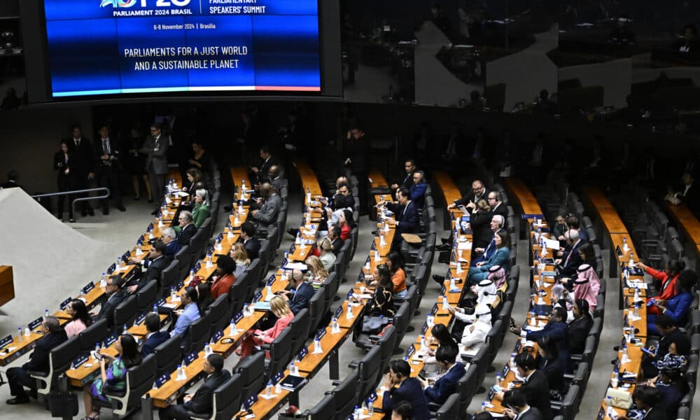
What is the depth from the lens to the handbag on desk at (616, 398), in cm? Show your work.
Edges: (604, 399), (632, 399)
Actual span parallel to the image plane ≈ 25.8 cm
Apparent span = 632 - 604 = 28 px
Focal length ≈ 1010 px
Depth = focal length × actual span / apparent span = 1010 × 25.8 / 28 = 930.6 cm
